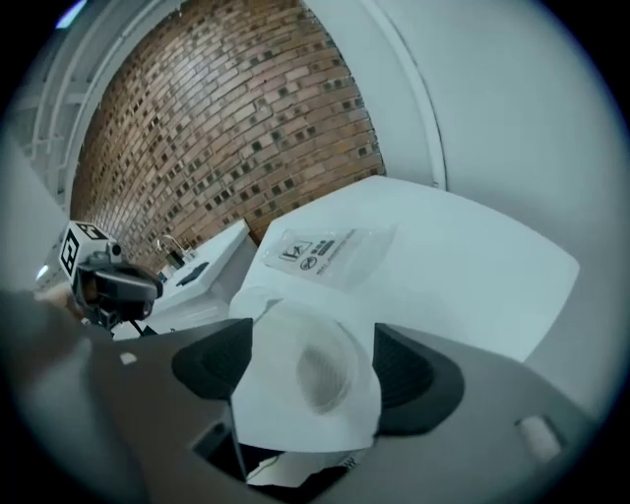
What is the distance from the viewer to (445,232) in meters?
0.211

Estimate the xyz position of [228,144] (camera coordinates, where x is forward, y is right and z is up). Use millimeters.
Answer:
(599, -432, 542)

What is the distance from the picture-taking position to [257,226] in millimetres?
851

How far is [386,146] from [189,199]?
1121mm

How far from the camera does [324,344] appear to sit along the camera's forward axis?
16.6cm

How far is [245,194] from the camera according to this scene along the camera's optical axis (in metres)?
0.748

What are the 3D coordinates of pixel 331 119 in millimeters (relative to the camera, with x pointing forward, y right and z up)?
(575, 83, 630)

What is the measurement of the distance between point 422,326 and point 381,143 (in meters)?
0.804

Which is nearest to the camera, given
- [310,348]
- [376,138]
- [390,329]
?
[390,329]

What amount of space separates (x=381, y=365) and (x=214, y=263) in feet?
1.958

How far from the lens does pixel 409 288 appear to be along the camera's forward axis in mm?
174

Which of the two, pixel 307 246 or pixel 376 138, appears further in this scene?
pixel 376 138

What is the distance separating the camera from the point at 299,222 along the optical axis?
1.825ft

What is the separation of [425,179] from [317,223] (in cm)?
43.0

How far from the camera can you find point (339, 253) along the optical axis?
30.2 centimetres

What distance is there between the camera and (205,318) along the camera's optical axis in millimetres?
542

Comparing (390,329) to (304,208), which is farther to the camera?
(304,208)
